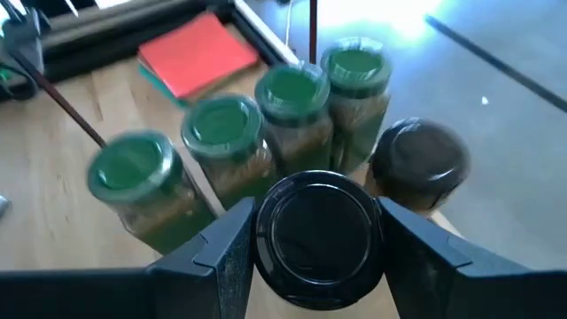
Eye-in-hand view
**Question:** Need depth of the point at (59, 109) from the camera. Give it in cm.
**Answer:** 38.4 cm.

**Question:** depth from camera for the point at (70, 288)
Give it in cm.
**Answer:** 3.6 cm.

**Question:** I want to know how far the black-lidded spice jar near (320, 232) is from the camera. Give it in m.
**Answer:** 0.088 m.

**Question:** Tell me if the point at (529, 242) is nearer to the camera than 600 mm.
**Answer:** No.

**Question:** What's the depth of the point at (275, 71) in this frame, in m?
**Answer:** 0.176 m.

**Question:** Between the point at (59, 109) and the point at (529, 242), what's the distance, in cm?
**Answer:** 140.9 cm.

